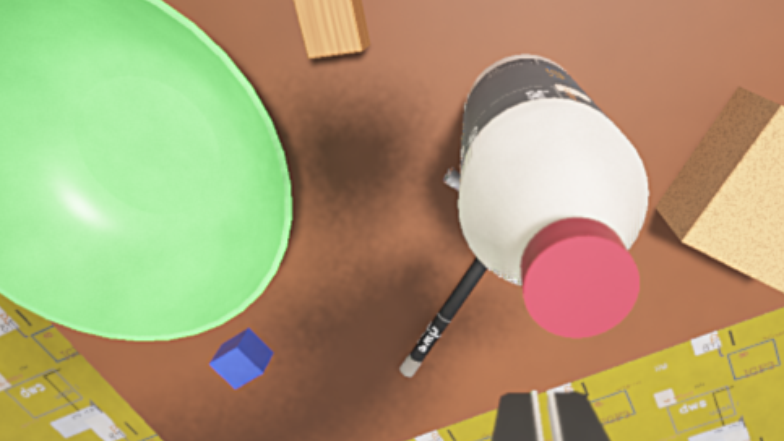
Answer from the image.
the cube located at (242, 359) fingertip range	306 mm
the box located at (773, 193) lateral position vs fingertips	135 mm right
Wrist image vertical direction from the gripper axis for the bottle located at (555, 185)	Up
